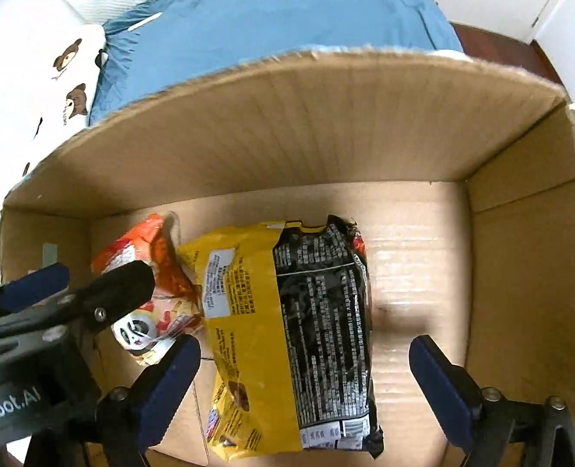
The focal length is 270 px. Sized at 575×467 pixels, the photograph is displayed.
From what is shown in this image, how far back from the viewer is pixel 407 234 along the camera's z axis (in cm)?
15.7

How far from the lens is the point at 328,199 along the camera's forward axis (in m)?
0.17

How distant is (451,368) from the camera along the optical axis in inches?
2.95

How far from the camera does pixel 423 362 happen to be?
0.09 meters
